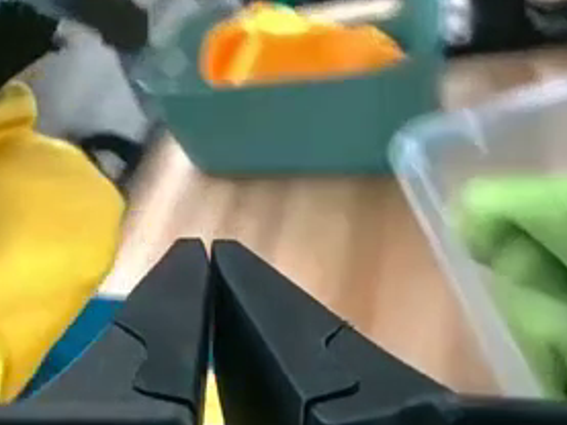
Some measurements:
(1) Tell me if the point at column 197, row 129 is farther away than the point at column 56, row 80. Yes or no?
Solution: No
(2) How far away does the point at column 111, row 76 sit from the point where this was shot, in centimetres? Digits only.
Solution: 326.5
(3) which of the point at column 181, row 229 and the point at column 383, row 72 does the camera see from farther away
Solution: point at column 181, row 229
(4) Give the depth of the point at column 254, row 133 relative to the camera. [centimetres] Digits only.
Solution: 61.3
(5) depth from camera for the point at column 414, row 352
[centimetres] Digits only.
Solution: 47.4
